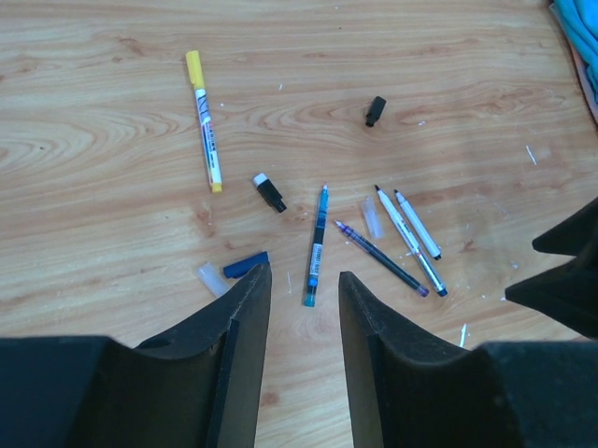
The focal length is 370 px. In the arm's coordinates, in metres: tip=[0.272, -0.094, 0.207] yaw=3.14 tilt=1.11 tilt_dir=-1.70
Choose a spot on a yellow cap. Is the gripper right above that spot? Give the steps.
Yellow cap: at (193, 64)
Where the gripper would land: (250, 291)
Error right in the picture ≈ -0.068 m
Error up in the picture ≈ 0.210 m
Picture right, in the arm's axes = (cos(yaw), sin(yaw)) = (cos(3.14), sin(3.14)) = (-1.000, 0.002)
Picture up, in the arm's axes = (-sin(yaw), cos(yaw)) = (-0.002, -1.000)
Move = error right × picture right + error up × picture up = -0.068 × (-1.000, 0.002) + 0.210 × (-0.002, -1.000) = (0.068, -0.210) m
New position = tip + move = (0.272, -0.094) + (0.068, -0.210) = (0.340, -0.304) m
Distance to move = √(0.068² + (-0.210)²) = 0.221 m
Lined up (within 0.02 m)? 0.221 ≥ 0.02, so no
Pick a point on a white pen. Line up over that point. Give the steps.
White pen: at (433, 247)
Where the gripper would land: (250, 291)
Error right in the picture ≈ 0.187 m
Error up in the picture ≈ 0.051 m
Picture right, in the arm's axes = (cos(yaw), sin(yaw)) = (cos(3.14), sin(3.14)) = (-1.000, 0.002)
Picture up, in the arm's axes = (-sin(yaw), cos(yaw)) = (-0.002, -1.000)
Move = error right × picture right + error up × picture up = 0.187 × (-1.000, 0.002) + 0.051 × (-0.002, -1.000) = (-0.187, -0.051) m
New position = tip + move = (0.272, -0.094) + (-0.187, -0.051) = (0.085, -0.145) m
Distance to move = √((-0.187)² + (-0.051)²) = 0.194 m
Lined up before the move (within 0.02 m)? 0.194 ≥ 0.02, so no
